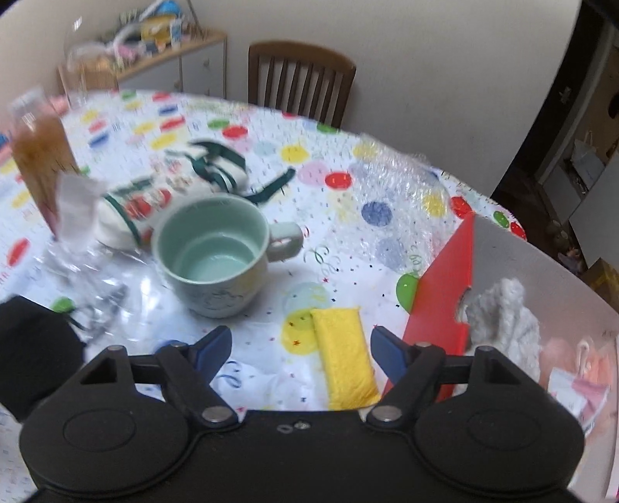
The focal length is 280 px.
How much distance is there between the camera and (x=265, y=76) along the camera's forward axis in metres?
1.012

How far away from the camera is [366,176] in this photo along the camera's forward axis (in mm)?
394

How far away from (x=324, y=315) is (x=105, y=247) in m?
0.226

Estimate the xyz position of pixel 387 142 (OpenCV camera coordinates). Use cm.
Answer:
(35.3, -50.7, 108.9)

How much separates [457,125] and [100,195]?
115.8cm

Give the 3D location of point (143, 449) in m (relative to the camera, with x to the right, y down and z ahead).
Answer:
(-0.029, 0.034, 0.038)

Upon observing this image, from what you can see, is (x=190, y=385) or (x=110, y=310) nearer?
(x=190, y=385)

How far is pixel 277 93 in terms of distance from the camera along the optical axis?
1.048m

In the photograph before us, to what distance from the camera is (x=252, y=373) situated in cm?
21.9

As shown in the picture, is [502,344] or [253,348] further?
[253,348]

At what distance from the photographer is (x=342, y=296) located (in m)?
0.273

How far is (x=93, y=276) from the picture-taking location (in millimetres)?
233

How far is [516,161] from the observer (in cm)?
215.2

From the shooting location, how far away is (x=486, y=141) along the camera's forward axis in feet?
2.991

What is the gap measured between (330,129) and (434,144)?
0.781m

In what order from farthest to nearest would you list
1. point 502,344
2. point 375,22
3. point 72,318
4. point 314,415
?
point 375,22, point 72,318, point 502,344, point 314,415

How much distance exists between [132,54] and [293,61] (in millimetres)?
611

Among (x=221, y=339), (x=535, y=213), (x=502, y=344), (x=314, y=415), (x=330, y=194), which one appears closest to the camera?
(x=314, y=415)

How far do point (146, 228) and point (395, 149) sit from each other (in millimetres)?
1103

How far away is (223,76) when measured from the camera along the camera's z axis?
40.48 inches

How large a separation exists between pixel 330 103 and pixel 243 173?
33.07 inches

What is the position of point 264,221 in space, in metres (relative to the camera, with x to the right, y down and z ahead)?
(-0.029, -0.033, 0.216)
